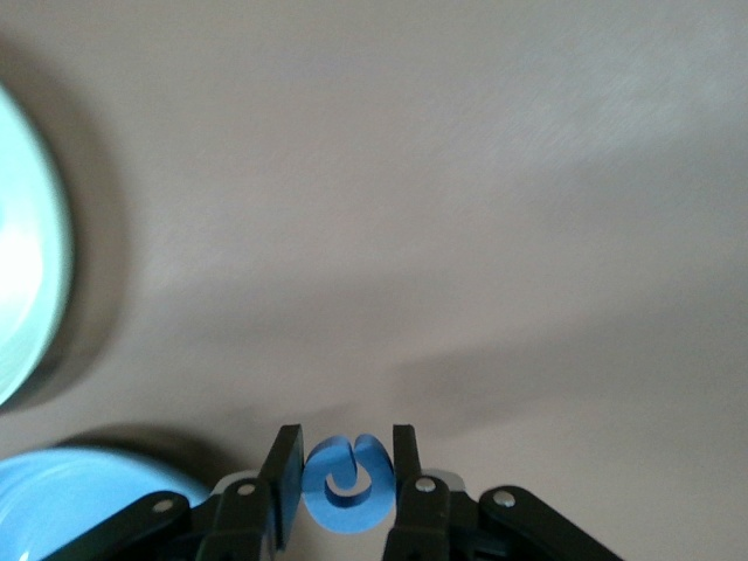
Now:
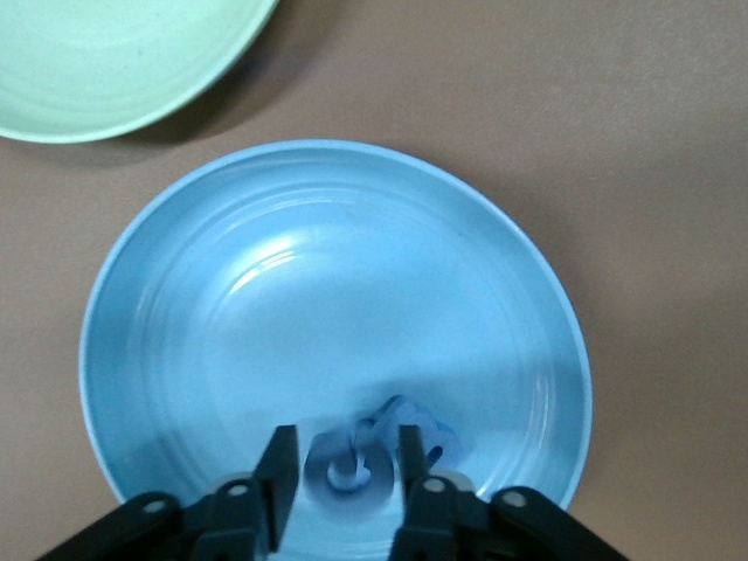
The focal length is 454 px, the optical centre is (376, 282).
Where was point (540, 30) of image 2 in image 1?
[244, 358]
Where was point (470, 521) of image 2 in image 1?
on the gripper
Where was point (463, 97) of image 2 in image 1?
[193, 402]
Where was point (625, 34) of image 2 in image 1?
[306, 364]
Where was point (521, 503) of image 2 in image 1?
on the gripper
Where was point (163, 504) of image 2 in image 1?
on the gripper
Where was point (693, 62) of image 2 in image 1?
[355, 386]
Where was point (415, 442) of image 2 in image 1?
on the gripper
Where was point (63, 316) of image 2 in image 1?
out of view
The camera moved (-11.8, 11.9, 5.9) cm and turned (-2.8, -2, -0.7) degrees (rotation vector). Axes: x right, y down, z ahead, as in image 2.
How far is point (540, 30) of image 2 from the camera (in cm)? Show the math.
In image 1: (244, 358)
Lens distortion: small
Without the rotation = (244, 358) rotated by (2.8, 2, 0.7) degrees = (261, 333)
Parallax in y = 333 - 30 = 303 px
Pixels from centre = 333 - 282 = 51 px
Depth = (focal length * move down - pixels from centre * move ahead) / parallax = (454 * 11.9 - 51 * 5.9) / 303 = (5402.6 - 300.9) / 303 = 5101.7 / 303 = 16.8 cm
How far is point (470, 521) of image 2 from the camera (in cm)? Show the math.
In image 1: it moves with the camera, so can't triangulate
Estimated depth ~ 10.8 cm
